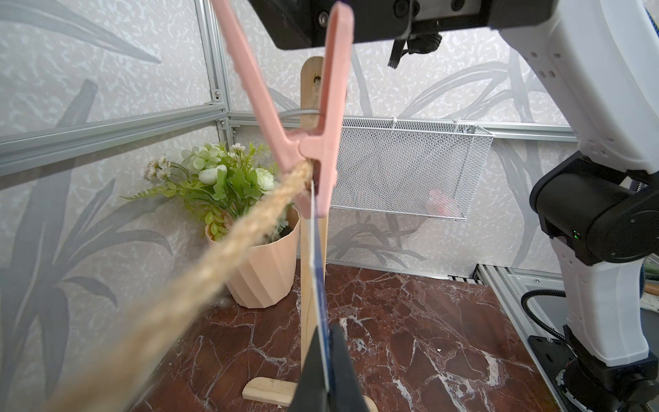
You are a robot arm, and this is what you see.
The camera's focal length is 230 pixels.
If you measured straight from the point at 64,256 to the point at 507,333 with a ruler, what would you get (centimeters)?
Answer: 79.8 cm
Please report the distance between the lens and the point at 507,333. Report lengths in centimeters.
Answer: 50.2 cm
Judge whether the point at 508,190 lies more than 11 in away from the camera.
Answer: Yes
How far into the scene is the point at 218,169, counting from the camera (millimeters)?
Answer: 417 mm
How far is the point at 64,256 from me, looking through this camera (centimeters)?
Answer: 31.4 cm
